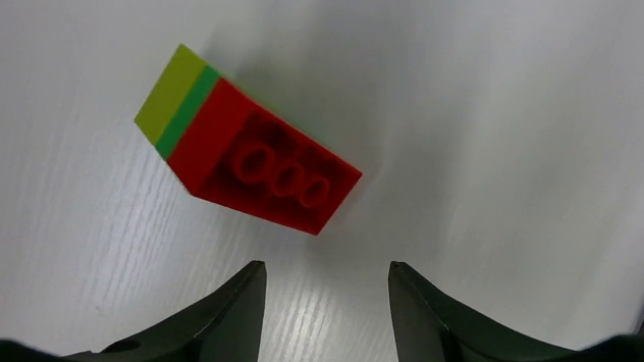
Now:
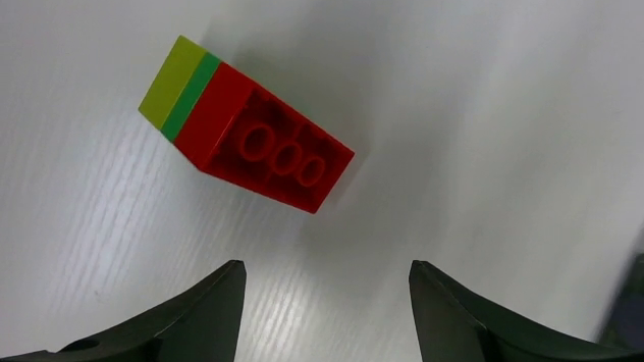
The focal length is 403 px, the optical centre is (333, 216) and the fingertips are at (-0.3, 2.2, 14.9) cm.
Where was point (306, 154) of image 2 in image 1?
[309, 175]
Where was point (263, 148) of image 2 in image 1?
[262, 170]
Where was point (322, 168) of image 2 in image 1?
[326, 189]
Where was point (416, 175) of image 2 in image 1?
[426, 193]
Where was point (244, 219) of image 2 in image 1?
[251, 237]
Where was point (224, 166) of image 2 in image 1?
[218, 189]
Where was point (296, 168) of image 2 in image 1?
[297, 190]
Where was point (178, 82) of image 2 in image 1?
[175, 96]
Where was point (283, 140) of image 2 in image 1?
[284, 161]
